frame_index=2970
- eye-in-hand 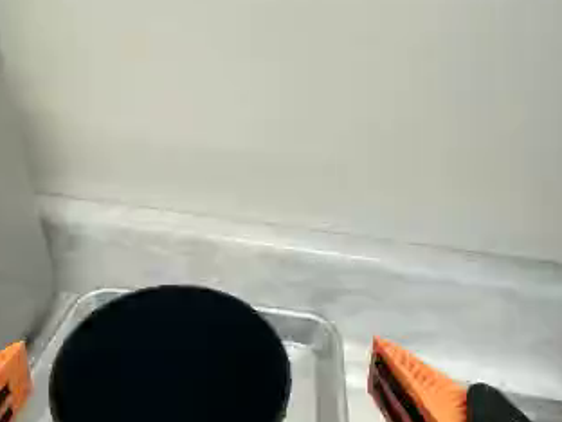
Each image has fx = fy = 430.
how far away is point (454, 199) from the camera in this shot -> Somewhere near 357 mm.
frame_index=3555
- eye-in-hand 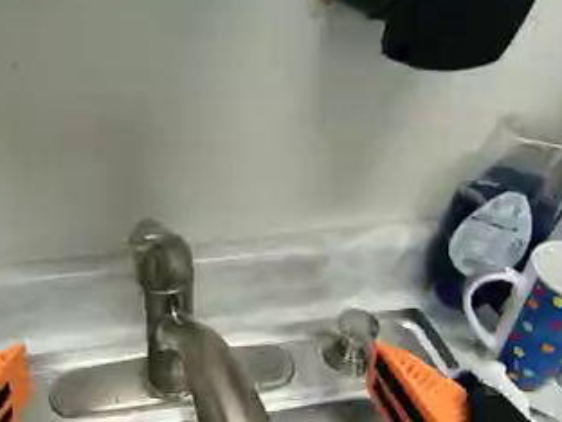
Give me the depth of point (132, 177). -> Approximately 400 mm.
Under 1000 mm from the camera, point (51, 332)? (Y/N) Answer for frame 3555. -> Y
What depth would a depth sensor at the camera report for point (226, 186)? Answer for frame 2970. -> The depth is 364 mm.
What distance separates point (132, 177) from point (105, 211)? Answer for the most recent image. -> Estimated: 49 mm.
